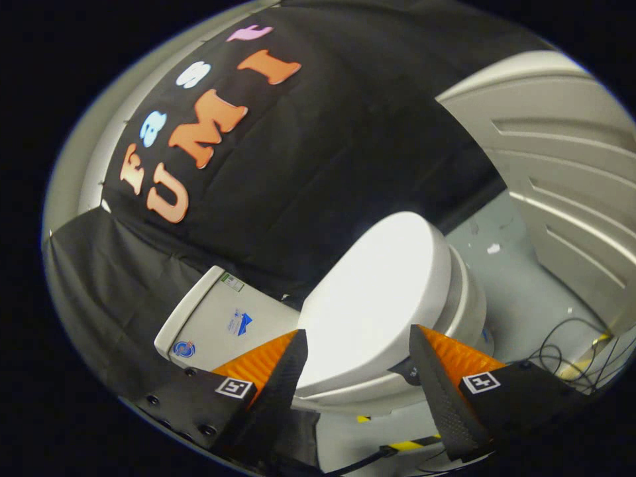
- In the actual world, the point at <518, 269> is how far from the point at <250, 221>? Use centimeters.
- 122.5 cm
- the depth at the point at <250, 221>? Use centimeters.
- 114.2 cm
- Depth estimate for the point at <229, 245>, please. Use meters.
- 1.246 m
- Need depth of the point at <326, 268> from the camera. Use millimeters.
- 1280 mm
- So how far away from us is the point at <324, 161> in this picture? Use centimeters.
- 93.9 cm
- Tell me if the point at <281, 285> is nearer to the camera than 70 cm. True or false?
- False
